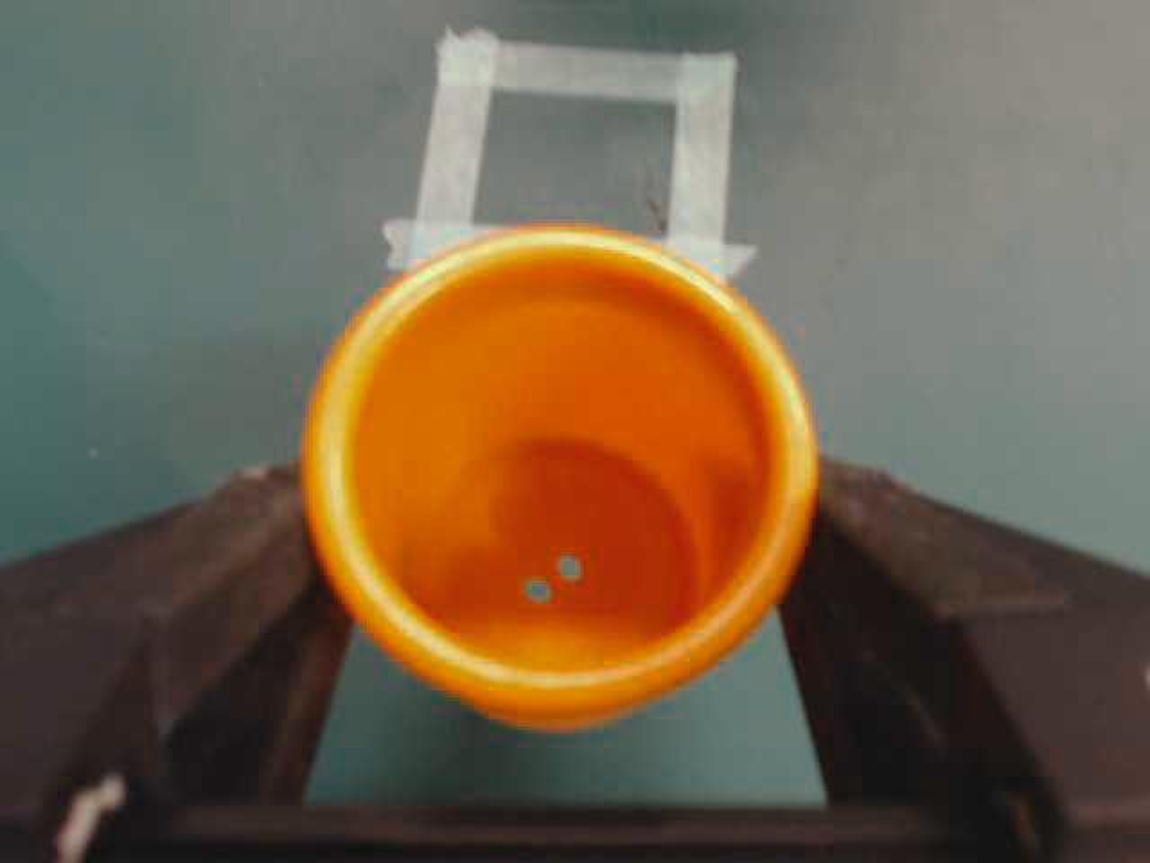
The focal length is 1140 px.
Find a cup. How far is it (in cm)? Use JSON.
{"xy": [559, 471], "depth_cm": 16.3}
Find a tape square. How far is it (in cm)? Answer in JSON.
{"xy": [579, 151], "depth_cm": 22.5}
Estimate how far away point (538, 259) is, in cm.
13.7
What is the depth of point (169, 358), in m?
0.208
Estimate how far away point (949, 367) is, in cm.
21.1
